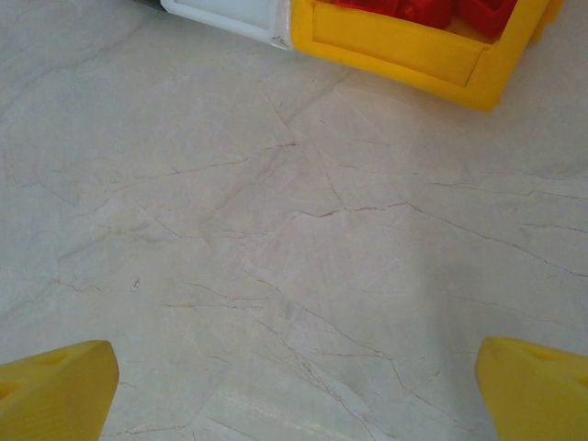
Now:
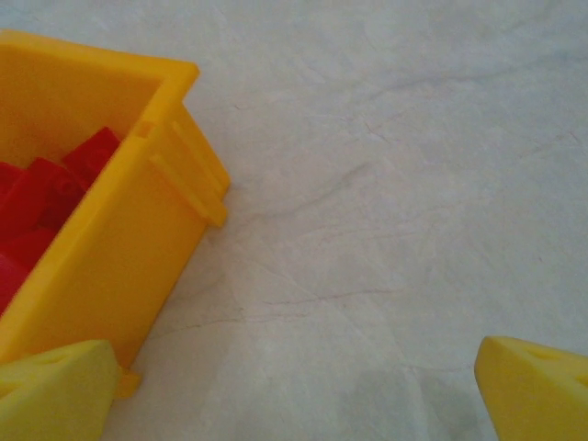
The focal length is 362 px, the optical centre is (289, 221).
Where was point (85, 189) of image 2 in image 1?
out of view
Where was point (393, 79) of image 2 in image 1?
out of view
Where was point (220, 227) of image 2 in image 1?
out of view
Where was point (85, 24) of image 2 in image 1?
out of view
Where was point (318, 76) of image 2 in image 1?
out of view
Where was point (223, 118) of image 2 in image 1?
out of view
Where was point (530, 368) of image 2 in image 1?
on the gripper
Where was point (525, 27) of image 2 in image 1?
out of view
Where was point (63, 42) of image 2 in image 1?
out of view
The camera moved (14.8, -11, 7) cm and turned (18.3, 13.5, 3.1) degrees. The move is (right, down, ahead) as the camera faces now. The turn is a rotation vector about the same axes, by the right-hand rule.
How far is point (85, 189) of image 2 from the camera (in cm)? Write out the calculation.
In image 1: out of view, so can't triangulate
Depth by eye ~ 19.4 cm
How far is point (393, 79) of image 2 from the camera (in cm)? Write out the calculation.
In image 1: out of view, so can't triangulate
Depth by eye ~ 21.8 cm
